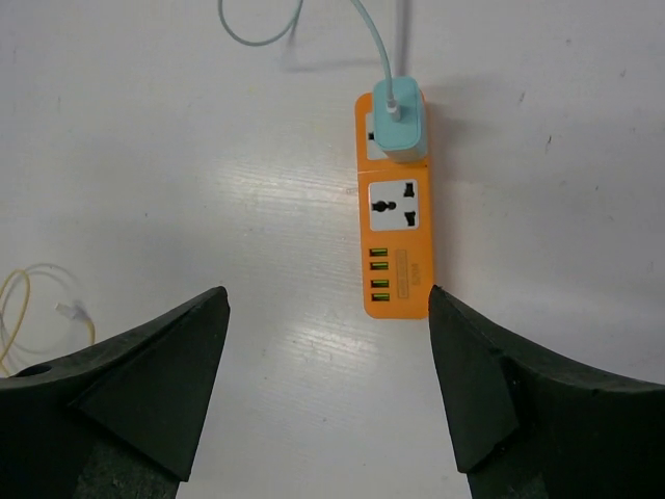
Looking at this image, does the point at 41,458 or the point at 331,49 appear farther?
the point at 331,49

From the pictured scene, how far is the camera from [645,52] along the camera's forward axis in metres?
0.261

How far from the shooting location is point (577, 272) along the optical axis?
273 mm

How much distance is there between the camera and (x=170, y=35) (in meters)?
0.374

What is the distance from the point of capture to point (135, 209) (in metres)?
0.387

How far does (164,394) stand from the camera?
0.323 ft

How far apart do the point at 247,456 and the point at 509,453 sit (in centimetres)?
33.0

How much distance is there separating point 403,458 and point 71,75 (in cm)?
47.8

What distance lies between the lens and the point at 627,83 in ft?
0.866

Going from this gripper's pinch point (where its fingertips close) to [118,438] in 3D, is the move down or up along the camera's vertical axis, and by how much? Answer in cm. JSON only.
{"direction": "down", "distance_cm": 1.9}

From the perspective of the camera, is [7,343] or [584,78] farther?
[7,343]

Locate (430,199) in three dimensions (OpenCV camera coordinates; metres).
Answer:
(0.061, -0.033, 0.276)

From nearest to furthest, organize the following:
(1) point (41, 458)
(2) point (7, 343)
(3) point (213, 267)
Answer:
(1) point (41, 458)
(3) point (213, 267)
(2) point (7, 343)

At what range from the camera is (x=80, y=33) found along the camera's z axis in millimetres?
407

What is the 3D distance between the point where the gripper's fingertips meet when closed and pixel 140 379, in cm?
7.3

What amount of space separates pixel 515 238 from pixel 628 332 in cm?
9.2

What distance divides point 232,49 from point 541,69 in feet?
0.822

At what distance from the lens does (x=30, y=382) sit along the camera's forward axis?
0.216 ft

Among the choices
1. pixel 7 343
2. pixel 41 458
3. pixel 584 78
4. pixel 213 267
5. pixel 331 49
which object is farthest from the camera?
pixel 7 343

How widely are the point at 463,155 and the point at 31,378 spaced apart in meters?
0.282

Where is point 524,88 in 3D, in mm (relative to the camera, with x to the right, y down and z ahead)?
(128, -111, 283)

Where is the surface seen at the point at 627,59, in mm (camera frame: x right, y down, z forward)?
(187, -123, 264)

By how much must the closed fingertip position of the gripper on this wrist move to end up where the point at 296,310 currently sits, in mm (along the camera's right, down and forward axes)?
(-31, 33, 187)

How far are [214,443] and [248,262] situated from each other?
16.6cm

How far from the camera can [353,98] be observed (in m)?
0.321

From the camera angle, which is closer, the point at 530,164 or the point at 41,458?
the point at 41,458

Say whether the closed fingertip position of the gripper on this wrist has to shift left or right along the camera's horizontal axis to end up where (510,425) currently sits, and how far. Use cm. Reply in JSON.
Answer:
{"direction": "right", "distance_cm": 3.6}
